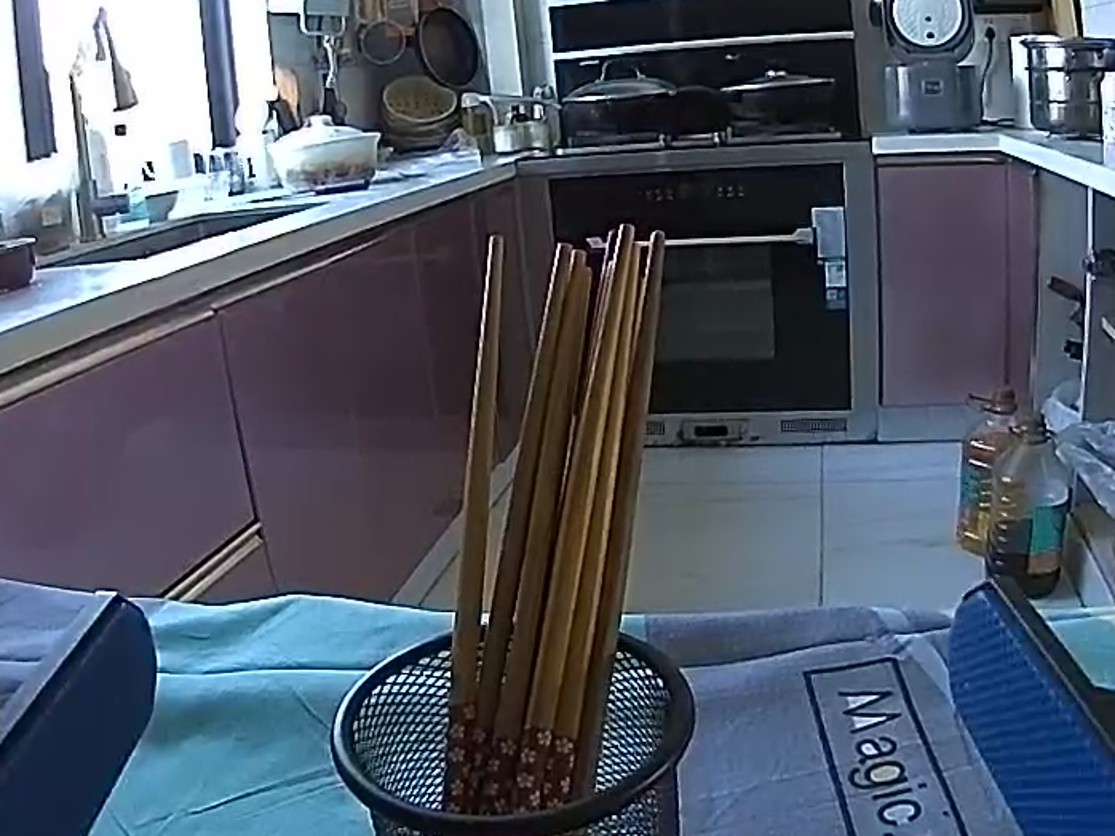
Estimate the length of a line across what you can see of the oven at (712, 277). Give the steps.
True size ≈ 76.4 cm
Edge pixels: (709, 148), (716, 444)
Apparent size = √((716 - 709)² + (444 - 148)²) = 296 px
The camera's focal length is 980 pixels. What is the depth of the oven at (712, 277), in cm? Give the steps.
Depth = focal length · true size / apparent size = 980 · 76.4 / 296 = 252.9 cm
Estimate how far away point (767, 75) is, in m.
2.547
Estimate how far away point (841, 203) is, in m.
2.300
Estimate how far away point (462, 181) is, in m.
2.117
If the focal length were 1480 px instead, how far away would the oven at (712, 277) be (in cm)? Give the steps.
Depth = focal length · true size / apparent size = 1480 · 76.4 / 296 = 382.0 cm
